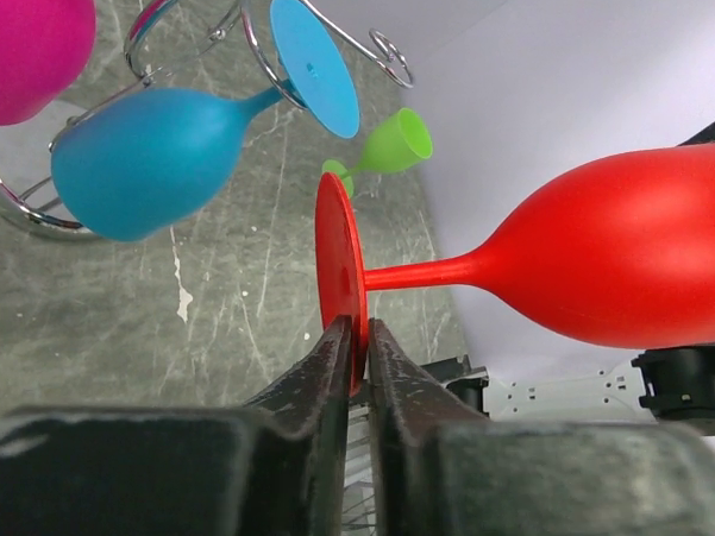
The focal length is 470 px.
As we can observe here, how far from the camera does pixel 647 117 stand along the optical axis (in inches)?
30.58

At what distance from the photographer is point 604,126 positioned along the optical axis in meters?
0.821

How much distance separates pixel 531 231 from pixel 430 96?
99.1 cm

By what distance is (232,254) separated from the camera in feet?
1.894

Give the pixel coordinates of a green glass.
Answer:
[389, 144]

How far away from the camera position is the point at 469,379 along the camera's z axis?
2.108 ft

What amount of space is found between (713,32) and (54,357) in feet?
3.265

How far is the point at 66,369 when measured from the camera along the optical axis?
40.5 centimetres

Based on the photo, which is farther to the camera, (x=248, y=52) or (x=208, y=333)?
(x=248, y=52)

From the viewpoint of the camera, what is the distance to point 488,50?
97.7 centimetres

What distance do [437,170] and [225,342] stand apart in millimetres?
681

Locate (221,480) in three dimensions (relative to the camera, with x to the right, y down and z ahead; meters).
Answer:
(-0.010, 0.016, 0.035)

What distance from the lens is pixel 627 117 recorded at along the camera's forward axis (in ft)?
2.615

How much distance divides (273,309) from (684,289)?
50.0 cm

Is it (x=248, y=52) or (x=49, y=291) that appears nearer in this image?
(x=49, y=291)

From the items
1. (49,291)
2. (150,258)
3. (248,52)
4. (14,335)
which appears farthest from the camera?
(248,52)

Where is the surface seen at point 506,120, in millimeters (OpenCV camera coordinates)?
(305, -302, 943)

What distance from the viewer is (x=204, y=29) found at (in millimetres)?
665
